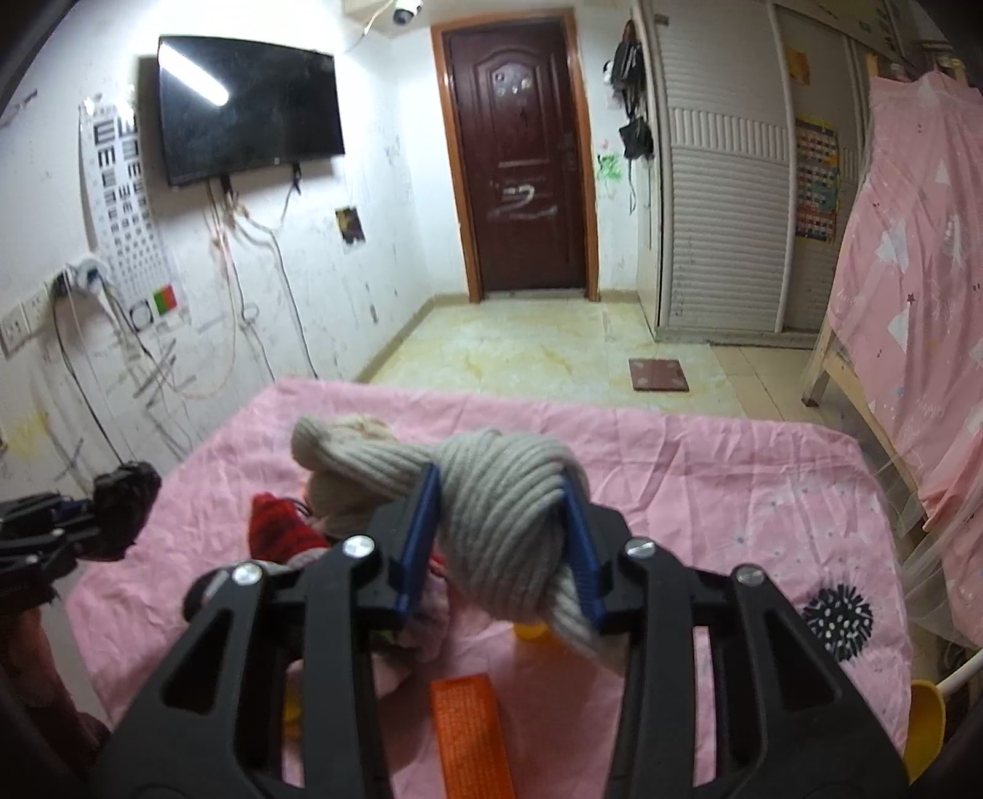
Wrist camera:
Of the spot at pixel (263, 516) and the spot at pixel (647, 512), the spot at pixel (263, 516) is higher.
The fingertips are 3.1 inches off the bed.
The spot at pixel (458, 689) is 0.9 inches above the bed.
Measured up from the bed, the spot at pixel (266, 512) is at 2.0 inches.
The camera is 7.1 inches above the bed.
